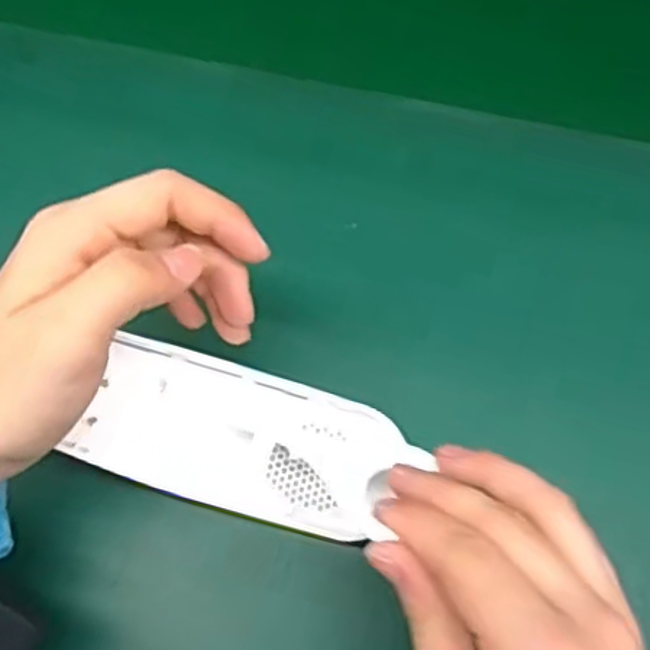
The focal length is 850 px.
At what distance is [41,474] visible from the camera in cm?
36.3

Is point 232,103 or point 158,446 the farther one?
point 232,103

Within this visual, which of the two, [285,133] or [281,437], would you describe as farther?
[285,133]

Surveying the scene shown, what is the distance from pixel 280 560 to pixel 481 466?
98mm

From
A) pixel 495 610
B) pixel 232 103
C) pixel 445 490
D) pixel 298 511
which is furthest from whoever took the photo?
pixel 232 103

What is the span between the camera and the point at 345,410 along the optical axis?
353 millimetres

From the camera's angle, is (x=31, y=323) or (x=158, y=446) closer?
(x=31, y=323)

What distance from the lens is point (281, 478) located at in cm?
34.5

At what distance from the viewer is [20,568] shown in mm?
353

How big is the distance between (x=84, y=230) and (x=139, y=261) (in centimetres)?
2.4

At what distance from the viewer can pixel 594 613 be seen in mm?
250

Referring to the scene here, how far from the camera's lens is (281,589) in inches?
13.60

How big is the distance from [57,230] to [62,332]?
0.039 meters

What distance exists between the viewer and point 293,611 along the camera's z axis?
343 millimetres

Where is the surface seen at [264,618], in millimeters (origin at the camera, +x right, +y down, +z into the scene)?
(-23, 114, 343)

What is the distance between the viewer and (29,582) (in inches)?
13.89

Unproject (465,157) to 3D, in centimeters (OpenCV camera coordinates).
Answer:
(7.8, -9.3, 46.6)

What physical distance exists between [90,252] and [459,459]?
144 mm

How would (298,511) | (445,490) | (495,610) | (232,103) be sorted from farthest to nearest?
1. (232,103)
2. (298,511)
3. (445,490)
4. (495,610)

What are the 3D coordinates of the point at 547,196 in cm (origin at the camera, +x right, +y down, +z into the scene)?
(12.4, -7.1, 46.5)

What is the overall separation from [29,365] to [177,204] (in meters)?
0.069

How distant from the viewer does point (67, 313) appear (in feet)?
0.825

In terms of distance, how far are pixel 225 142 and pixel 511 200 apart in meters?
0.162
